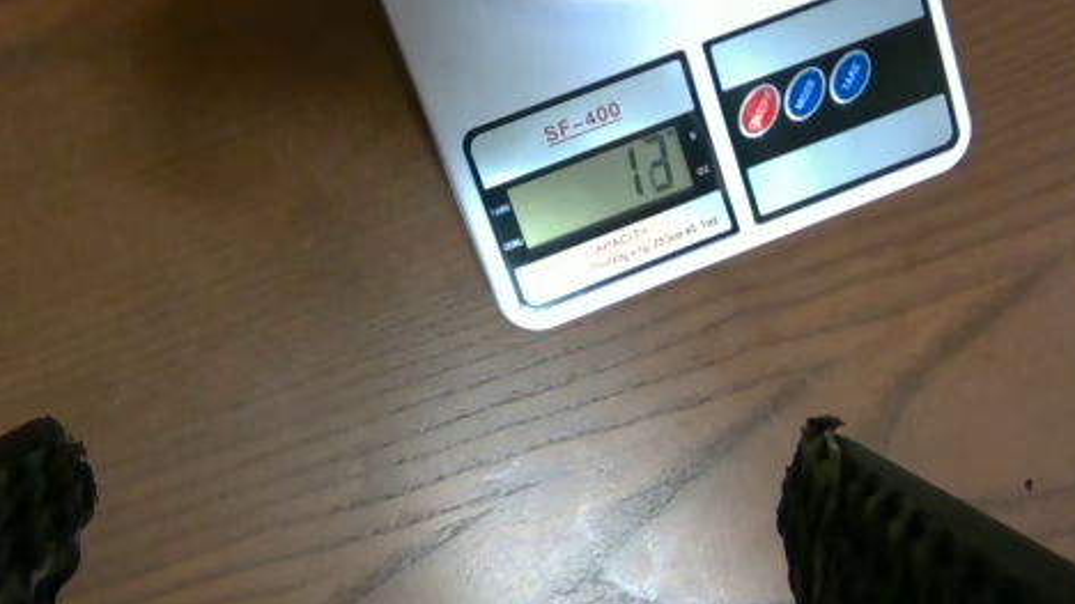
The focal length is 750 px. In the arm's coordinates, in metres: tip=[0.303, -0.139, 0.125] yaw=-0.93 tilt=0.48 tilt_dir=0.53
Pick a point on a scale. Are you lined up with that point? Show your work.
Scale: at (685, 74)
Where the gripper would land: (414, 331)
Error right in the picture ≈ 0.074 m
Error up in the picture ≈ 0.076 m
Picture right, in the arm's axes = (cos(yaw), sin(yaw)) = (cos(-0.93), sin(-0.93)) = (0.598, -0.802)
Picture up, in the arm's axes = (-sin(yaw), cos(yaw)) = (0.802, 0.598)
Move = error right * picture right + error up * picture up = 0.074 * (0.598, -0.802) + 0.076 * (0.802, 0.598) = (0.105, -0.014) m
Goal = tip + move = (0.303, -0.139) + (0.105, -0.014) = (0.408, -0.153) m
Distance to move = sqrt(0.105^2 + (-0.014)^2) = 0.106 m
Lined up (within 0.02 m)? 0.106 >= 0.02, so no
